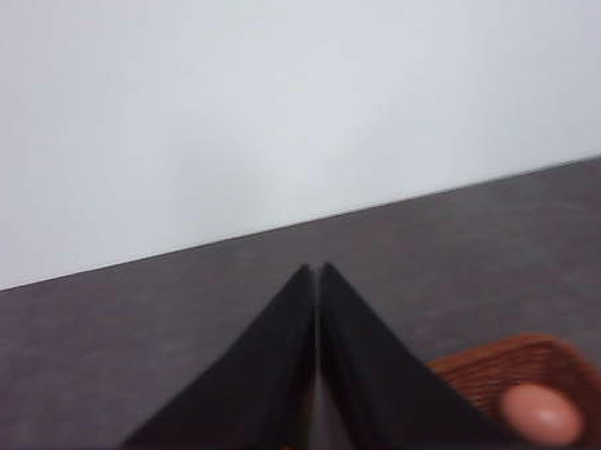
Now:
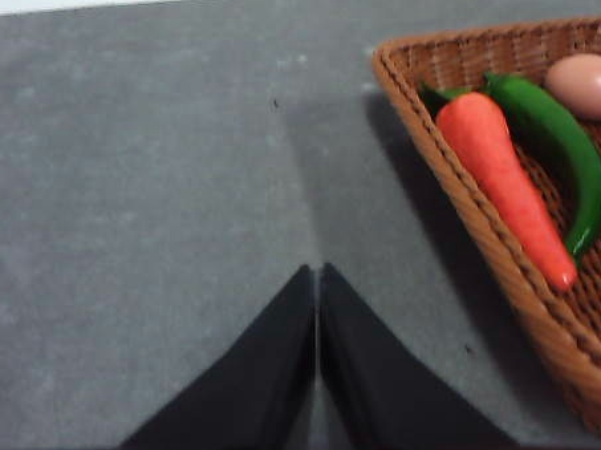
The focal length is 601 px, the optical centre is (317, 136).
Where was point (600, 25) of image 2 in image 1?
[536, 342]
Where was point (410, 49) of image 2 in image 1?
hidden
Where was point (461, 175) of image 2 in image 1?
out of view
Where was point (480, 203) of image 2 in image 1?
out of view
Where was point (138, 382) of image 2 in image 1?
out of view
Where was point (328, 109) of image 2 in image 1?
hidden
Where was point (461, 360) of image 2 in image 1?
out of view
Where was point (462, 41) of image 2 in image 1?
hidden
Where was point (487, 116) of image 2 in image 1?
out of view
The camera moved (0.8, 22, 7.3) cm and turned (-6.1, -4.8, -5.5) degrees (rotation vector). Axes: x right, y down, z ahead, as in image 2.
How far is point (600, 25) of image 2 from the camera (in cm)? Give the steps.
In image 1: (536, 342)
Lens distortion: small
Without the rotation = (536, 342) rotated by (6.1, 4.8, 5.5) degrees = (569, 301)
Parallax in y = 301 − 25 = 276 px
Pixels from centre = 301 − 136 = 165 px
Depth = (focal length × move down − pixels from centre × move ahead) / parallax = (601 × 22 − 165 × 7.3) / 276 = (13222 − 1204.5) / 276 = 12017.5 / 276 = 43.5 cm
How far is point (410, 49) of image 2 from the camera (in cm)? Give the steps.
In image 1: hidden, so can't triangulate
Depth by eye ≈ 42.8 cm
